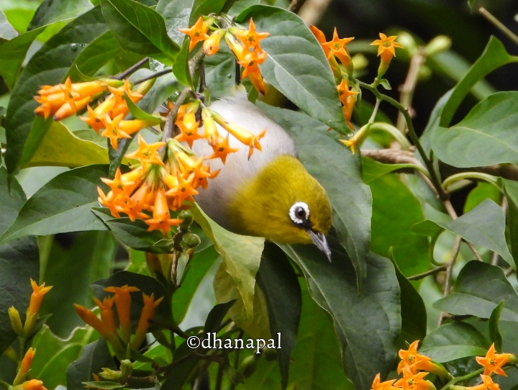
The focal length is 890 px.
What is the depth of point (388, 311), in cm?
26.1
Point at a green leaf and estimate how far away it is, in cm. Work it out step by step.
Position in the image: (337, 190)
Edge pixels: (298, 112), (365, 276)
Size in pixels = √((365 - 298)² + (276 - 112)²) = 177 px
Actual size ≈ 5.3 cm
Distance = focal length × actual size / size in pixels = 890 × 5.3 / 177 = 26.6 cm
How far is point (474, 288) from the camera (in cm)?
27.4
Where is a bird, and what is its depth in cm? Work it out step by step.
Position in the image: (264, 183)
Edge pixels: (209, 105), (329, 259)
Size in pixels = √((329 - 209)² + (259 - 105)²) = 195 px
Actual size ≈ 5.8 cm
Distance = focal length × actual size / size in pixels = 890 × 5.8 / 195 = 26.5 cm
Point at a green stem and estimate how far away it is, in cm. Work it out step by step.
Position in the image: (411, 137)
Edge pixels: (361, 81), (447, 198)
Size in pixels = √((447 - 361)² + (198 - 81)²) = 145 px
Actual size ≈ 5.0 cm
Distance = focal length × actual size / size in pixels = 890 × 5.0 / 145 = 30.7 cm
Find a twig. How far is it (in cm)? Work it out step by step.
Position in the image: (450, 270)
Edge pixels: (439, 325), (457, 235)
Size in pixels = √((457 - 439)² + (325 - 235)²) = 92 px
Actual size ≈ 3.2 cm
Distance = focal length × actual size / size in pixels = 890 × 3.2 / 92 = 31.0 cm
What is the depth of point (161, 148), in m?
0.233
